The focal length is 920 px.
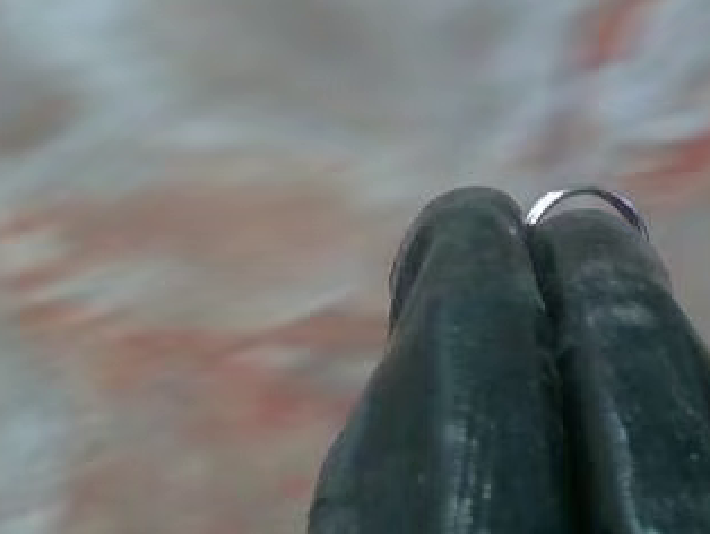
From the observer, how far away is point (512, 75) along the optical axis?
40.7cm

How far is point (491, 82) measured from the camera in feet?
1.33

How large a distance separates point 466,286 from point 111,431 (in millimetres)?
402

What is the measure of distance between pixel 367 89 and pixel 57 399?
0.20 meters

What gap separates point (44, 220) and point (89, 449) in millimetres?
123

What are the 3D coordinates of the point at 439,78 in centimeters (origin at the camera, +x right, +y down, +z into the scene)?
(3.8, -8.4, 39.7)

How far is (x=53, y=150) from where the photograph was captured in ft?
1.21

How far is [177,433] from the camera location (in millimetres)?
459

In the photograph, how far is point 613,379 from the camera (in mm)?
62

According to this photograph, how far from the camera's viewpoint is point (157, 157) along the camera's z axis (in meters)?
0.38

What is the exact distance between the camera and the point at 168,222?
1.307 feet

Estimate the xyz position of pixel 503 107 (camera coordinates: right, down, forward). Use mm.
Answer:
(69, -75, 414)

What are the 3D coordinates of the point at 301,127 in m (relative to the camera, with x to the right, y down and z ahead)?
(-0.022, -0.061, 0.392)

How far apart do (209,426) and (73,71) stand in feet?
0.62

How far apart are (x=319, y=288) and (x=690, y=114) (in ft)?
0.68

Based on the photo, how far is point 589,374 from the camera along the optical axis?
63 mm

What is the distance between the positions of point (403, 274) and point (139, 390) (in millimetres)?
371

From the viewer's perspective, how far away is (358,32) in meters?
0.38
